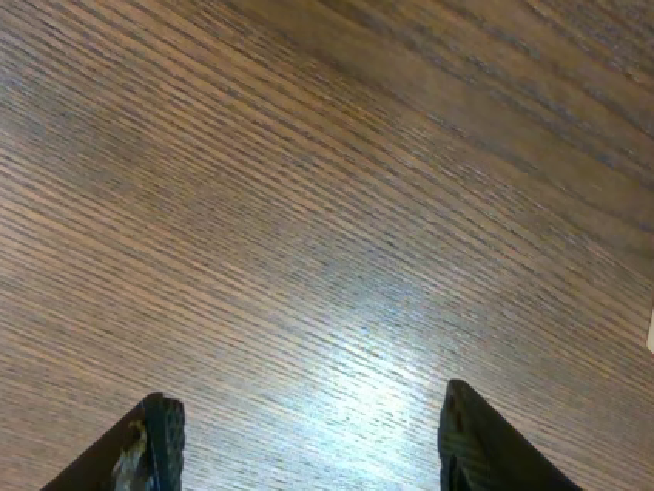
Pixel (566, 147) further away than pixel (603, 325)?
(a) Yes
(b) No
(b)
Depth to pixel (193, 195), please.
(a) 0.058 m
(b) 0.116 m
(b)
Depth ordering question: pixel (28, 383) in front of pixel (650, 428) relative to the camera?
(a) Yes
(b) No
(a)
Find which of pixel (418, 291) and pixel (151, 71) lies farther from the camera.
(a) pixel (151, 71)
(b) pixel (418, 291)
(b)
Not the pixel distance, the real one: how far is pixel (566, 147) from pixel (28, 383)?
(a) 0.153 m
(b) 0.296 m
(a)
